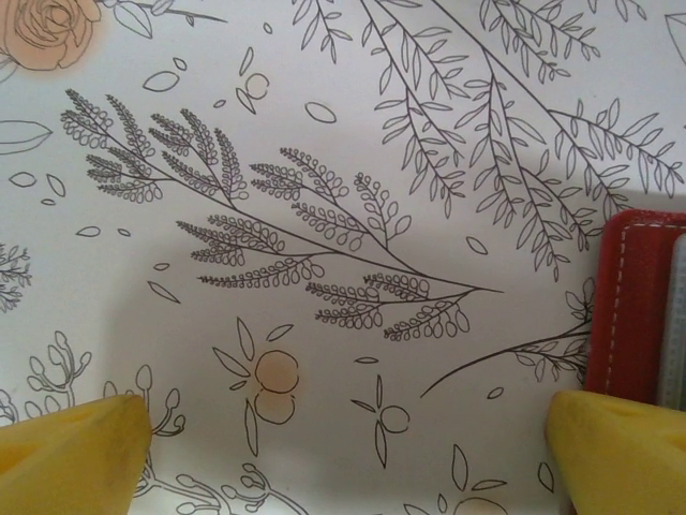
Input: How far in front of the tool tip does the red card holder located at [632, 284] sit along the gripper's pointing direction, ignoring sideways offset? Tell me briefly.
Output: The red card holder: 0.7 centimetres.
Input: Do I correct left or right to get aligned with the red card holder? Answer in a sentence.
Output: It's right for the red card holder.
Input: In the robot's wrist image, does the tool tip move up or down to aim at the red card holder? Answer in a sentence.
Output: Go up.
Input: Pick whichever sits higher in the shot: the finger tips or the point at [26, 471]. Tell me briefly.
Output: The finger tips are higher in the shot.
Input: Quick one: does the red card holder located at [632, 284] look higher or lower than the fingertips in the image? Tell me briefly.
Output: In the image, the red card holder located at [632, 284] appears higher than the fingertips.
